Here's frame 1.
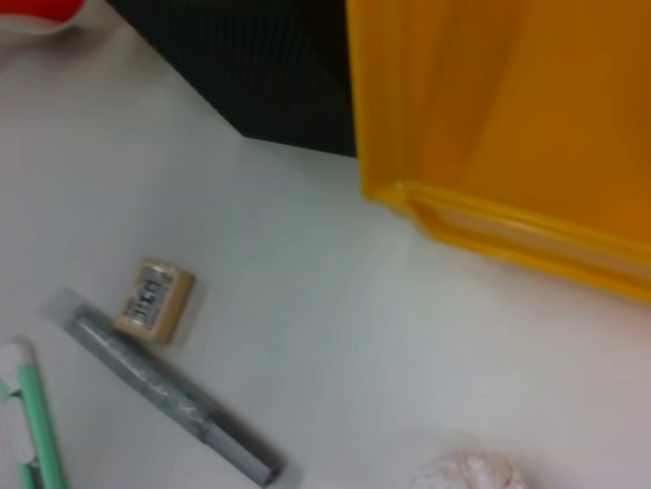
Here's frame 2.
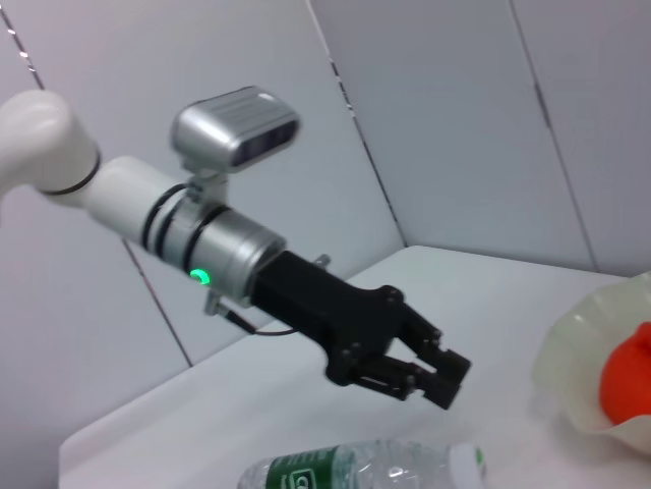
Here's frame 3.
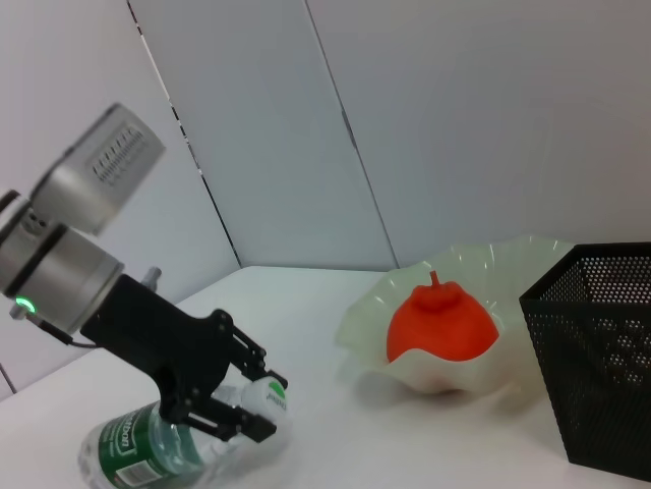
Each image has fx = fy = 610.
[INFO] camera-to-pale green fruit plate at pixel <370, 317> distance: 56 cm.
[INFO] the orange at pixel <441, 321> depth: 48 cm.
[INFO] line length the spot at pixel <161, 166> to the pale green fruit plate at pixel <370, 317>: 59 cm.
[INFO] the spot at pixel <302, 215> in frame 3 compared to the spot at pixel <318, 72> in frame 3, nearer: The spot at pixel <318, 72> in frame 3.
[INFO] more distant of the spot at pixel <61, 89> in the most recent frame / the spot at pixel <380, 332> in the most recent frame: The spot at pixel <61, 89> in the most recent frame.
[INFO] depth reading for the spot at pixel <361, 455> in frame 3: 44 cm.
